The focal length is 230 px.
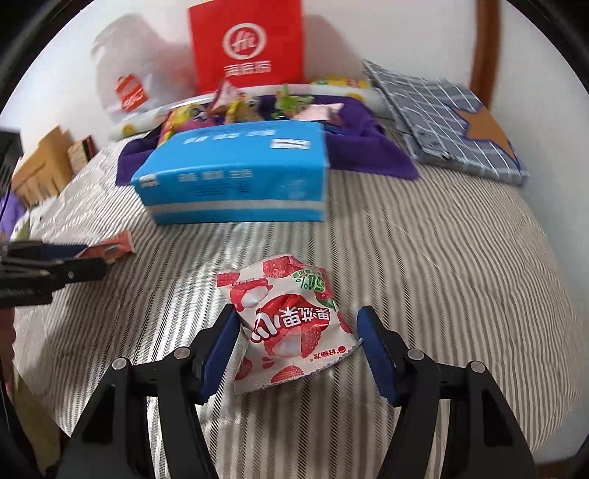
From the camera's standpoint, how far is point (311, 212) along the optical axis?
17.0cm

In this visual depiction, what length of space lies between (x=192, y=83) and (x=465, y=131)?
58.1 cm

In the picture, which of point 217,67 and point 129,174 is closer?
point 129,174

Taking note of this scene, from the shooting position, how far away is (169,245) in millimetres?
169

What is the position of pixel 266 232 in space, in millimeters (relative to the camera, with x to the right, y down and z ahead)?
(-21, -5, 174)

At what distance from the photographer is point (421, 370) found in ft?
0.194

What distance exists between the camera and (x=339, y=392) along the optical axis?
0.326 ft

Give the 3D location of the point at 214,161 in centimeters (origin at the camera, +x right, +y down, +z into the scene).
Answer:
(-5.5, -5.4, 14.3)

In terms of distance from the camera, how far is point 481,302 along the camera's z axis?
12.3 centimetres

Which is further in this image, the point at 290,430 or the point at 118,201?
the point at 118,201

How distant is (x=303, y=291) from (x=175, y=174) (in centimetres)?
12.1

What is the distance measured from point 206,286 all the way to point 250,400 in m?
0.079

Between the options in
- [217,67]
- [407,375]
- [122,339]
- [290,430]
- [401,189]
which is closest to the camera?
[407,375]

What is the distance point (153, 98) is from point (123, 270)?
1.421 ft

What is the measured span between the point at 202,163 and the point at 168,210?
57 millimetres

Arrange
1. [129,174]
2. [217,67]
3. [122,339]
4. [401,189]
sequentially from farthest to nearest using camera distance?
[217,67], [129,174], [401,189], [122,339]

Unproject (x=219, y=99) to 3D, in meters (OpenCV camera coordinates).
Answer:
(-0.115, -0.214, 0.285)

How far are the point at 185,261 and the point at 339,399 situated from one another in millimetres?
140

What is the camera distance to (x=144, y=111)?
0.378 metres

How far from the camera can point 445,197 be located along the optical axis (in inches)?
8.08

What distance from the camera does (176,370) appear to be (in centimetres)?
6.1

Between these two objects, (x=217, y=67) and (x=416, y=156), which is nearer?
(x=416, y=156)

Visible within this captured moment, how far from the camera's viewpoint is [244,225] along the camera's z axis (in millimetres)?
180
